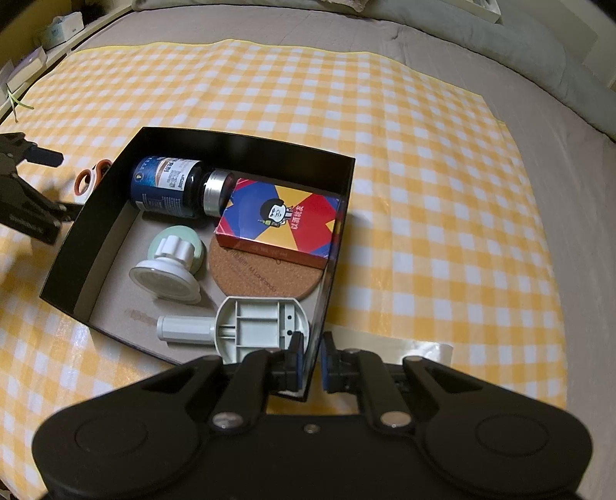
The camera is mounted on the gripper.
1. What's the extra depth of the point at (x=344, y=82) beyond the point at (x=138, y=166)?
14 centimeters
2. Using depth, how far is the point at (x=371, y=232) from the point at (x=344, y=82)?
24 centimeters
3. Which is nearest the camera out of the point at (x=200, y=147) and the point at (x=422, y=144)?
the point at (x=200, y=147)
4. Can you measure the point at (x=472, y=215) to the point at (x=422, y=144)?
10 centimeters
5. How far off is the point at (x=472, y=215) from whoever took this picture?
25 centimeters
